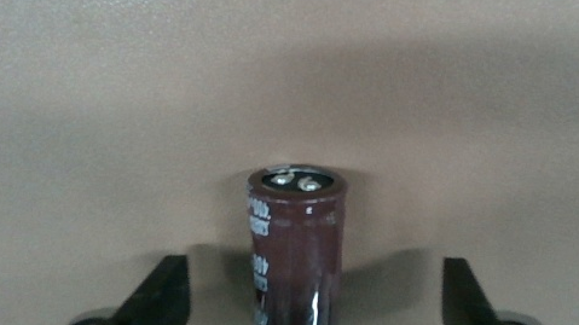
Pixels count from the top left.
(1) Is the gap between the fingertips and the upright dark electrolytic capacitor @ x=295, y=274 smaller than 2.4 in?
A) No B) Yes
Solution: B) Yes
